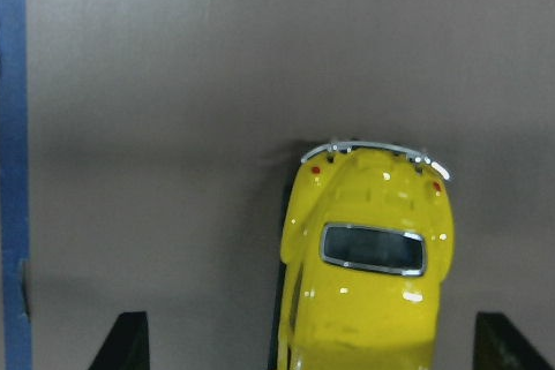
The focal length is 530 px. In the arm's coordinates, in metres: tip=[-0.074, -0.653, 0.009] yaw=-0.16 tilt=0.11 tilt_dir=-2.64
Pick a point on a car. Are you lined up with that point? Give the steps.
Car: pixel (368, 227)
Where the gripper would land: (306, 325)
Gap right in the image: about 0.016 m
Gap up in the image: about 0.039 m
Image right, in the arm's axes = (cos(yaw), sin(yaw)) = (cos(-0.16), sin(-0.16)) = (0.987, -0.159)
Image up, in the arm's axes = (-sin(yaw), cos(yaw)) = (0.159, 0.987)
Move = gap right * image right + gap up * image up = 0.016 * (0.987, -0.159) + 0.039 * (0.159, 0.987) = (0.022, 0.036) m
New position = tip + move = (-0.074, -0.653) + (0.022, 0.036) = (-0.052, -0.617) m
Distance to move = sqrt(0.022^2 + 0.036^2) = 0.042 m
Lined up (within 0.02 m)? 0.042 >= 0.02, so no
